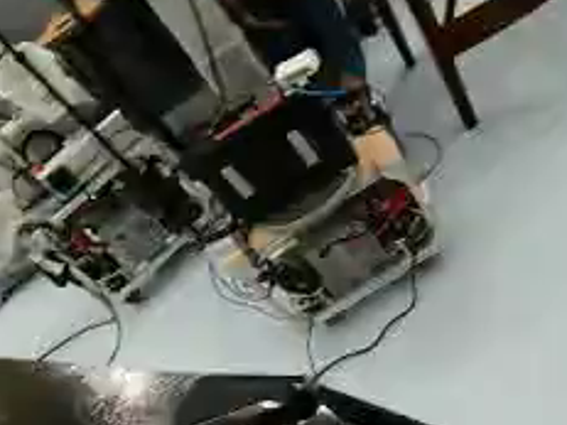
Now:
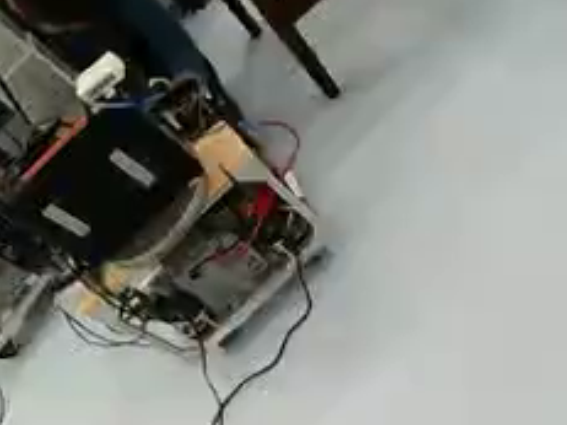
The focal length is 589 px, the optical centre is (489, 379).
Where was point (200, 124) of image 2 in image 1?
[361, 124]
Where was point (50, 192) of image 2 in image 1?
[231, 154]
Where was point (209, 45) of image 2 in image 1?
[372, 66]
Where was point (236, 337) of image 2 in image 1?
[342, 319]
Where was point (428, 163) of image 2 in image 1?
[549, 196]
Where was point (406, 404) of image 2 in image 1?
[489, 404]
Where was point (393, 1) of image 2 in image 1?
[542, 54]
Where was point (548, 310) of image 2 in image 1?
out of view
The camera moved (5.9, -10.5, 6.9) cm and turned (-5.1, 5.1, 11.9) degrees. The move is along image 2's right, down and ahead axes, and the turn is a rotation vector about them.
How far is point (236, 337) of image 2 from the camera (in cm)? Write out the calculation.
In image 1: (342, 319)
Lens distortion: small
Corrected for the turn = (342, 319) rotated by (5.1, -5.1, -11.9) degrees = (268, 302)
Shift in y = 302 - 337 = -35 px
Pixels from centre = 302 - 379 = -77 px
Depth = (focal length × move down - pixels from centre × move ahead) / shift = (589 × (-10.5) - (-77) × 6.9) / (-35) = (-6184.5 - (-531.3)) / (-35) = -5653.2 / (-35) = 161.5 cm
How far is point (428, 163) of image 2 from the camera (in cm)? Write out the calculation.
In image 1: (549, 196)
Lens distortion: small
Corrected for the turn = (549, 196) rotated by (5.1, -5.1, -11.9) degrees = (452, 134)
Shift in y = 134 - 163 = -29 px
Pixels from centre = 134 - 379 = -245 px
Depth = (focal length × move down - pixels from centre × move ahead) / shift = (589 × (-10.5) - (-245) × 6.9) / (-29) = (-6184.5 - (-1690.5)) / (-29) = -4494 / (-29) = 155.0 cm
